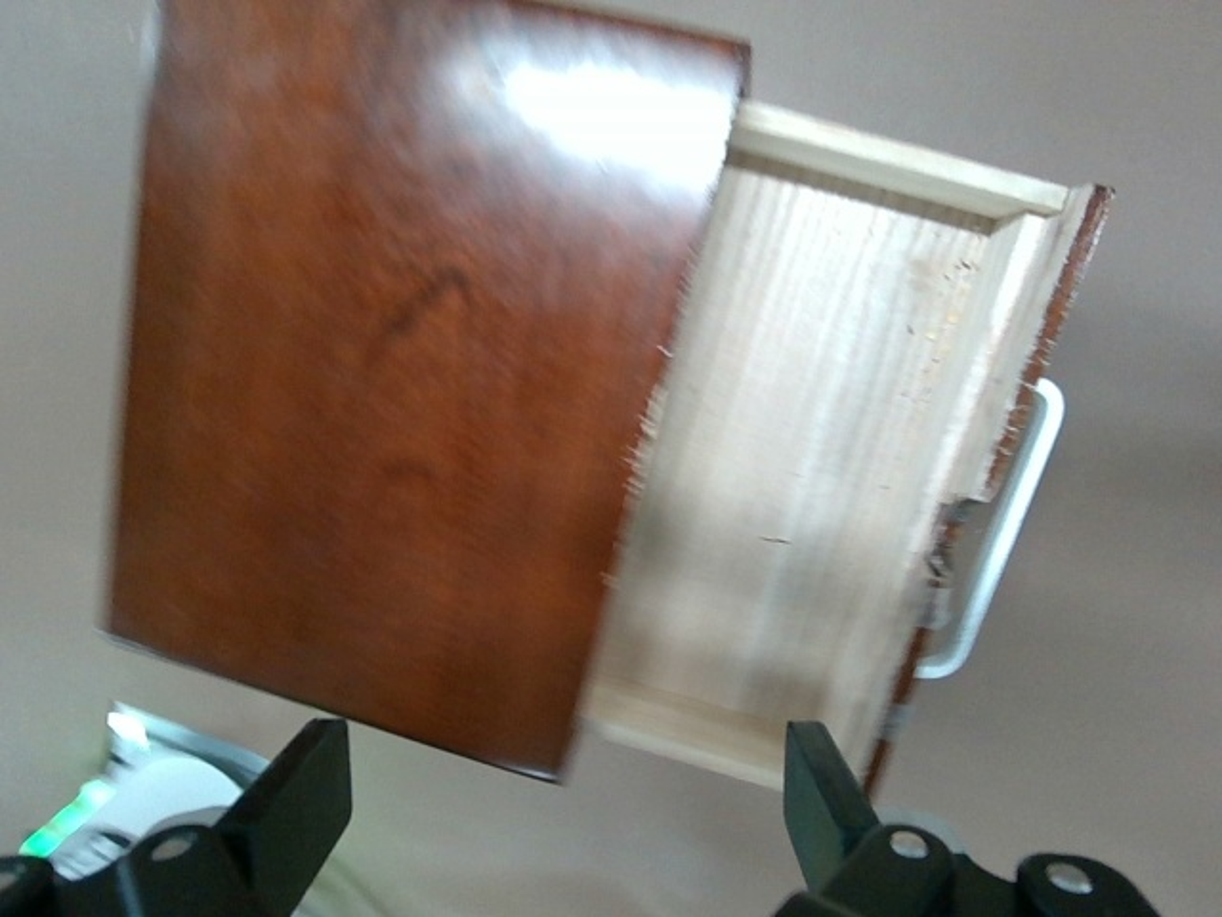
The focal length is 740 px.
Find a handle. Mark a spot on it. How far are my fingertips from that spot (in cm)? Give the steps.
Where the fingertips would meet: pixel (570, 747), depth: about 16.4 cm
Handle: pixel (1016, 495), depth: about 36.8 cm
Ahead = object depth - fingertip depth = 36.8 - 16.4 = 20.4 cm
Right of the fingertips: about 21.0 cm
Down from the fingertips: about -4.8 cm
Distance = sqrt(ahead^2 + right^2 + down^2) = sqrt(20.4^2 + 21.0^2 + (-4.8)^2) = 29.7 cm
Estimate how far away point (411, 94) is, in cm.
31.1
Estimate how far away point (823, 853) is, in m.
0.122
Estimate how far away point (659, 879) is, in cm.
60.5
